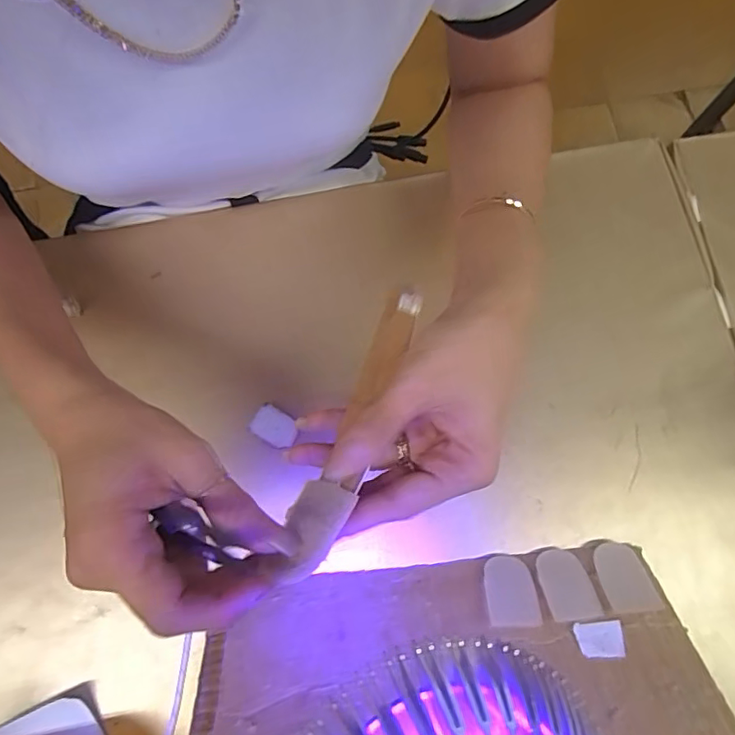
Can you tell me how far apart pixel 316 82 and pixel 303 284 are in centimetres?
16.1

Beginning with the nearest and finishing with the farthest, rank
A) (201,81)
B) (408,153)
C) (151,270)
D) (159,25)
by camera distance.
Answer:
(159,25) → (201,81) → (151,270) → (408,153)

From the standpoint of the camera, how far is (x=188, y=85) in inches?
9.69

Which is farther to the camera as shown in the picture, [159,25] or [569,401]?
[569,401]

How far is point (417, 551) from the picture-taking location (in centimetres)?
37.6

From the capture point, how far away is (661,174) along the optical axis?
1.470 ft

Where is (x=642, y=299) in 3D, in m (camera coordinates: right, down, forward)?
(0.223, -0.055, 0.426)

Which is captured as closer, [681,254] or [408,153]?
[681,254]

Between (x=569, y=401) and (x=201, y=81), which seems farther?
(x=569, y=401)

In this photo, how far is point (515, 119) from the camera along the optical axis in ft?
1.134

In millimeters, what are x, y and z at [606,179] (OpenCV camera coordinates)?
(210, -165, 462)

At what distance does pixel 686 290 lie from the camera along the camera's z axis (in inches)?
16.75

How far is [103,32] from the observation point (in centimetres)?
21.3

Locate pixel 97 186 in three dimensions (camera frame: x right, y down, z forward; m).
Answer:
(-0.152, -0.102, 0.296)

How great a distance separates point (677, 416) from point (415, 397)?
26.8 centimetres

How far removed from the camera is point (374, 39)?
0.256 m

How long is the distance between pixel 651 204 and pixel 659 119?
104.5cm

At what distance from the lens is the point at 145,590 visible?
192mm

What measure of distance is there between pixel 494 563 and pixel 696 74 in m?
1.402

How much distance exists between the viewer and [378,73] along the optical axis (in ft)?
0.907

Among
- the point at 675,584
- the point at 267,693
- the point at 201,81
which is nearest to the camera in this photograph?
the point at 201,81

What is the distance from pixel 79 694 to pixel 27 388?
0.226 metres

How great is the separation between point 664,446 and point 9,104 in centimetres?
45.0
